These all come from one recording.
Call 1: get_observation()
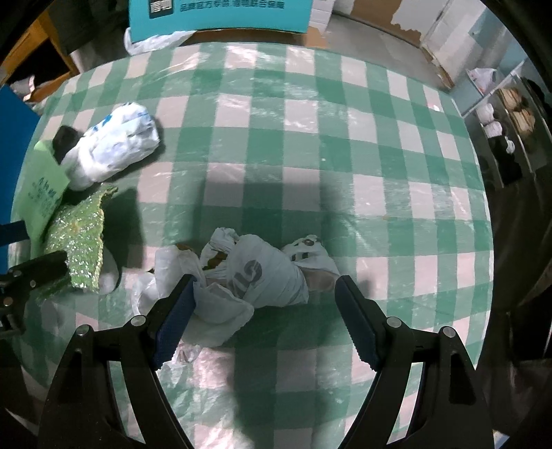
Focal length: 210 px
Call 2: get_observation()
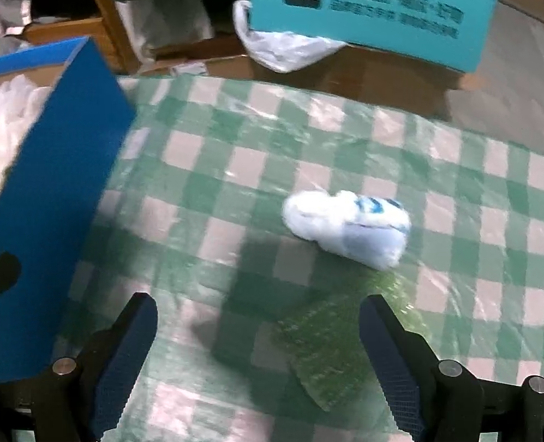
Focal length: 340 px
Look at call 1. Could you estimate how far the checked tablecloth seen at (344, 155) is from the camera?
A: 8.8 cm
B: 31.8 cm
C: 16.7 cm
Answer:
C
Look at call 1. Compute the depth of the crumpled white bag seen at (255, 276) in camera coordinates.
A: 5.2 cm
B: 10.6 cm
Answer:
B
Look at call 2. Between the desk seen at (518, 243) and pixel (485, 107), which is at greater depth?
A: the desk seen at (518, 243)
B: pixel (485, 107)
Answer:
B
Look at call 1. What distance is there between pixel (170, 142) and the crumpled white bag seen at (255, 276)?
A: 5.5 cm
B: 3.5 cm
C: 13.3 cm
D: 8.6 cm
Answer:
C
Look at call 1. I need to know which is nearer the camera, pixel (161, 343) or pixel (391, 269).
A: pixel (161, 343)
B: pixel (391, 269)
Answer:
A
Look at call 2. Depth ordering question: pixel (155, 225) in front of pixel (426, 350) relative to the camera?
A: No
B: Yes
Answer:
A
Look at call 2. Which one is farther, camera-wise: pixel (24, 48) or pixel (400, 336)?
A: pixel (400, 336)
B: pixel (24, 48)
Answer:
B
